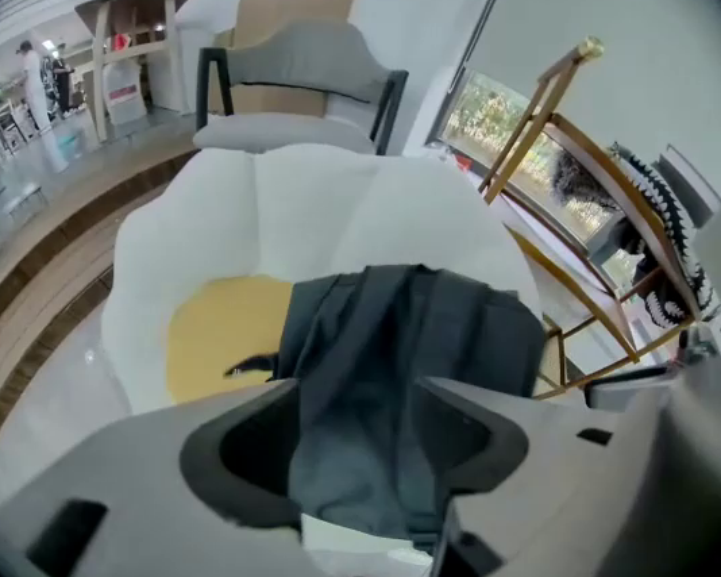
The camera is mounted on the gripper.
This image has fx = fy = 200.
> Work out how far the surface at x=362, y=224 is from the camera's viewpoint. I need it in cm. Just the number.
37.6
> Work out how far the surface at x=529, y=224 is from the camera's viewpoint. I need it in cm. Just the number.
51.4
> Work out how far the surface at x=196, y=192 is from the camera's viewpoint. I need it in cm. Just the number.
31.0
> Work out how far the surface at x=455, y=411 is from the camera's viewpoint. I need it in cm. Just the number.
6.4
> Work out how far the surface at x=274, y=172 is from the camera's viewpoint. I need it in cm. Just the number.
33.1
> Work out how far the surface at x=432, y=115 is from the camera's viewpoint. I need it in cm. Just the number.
62.8
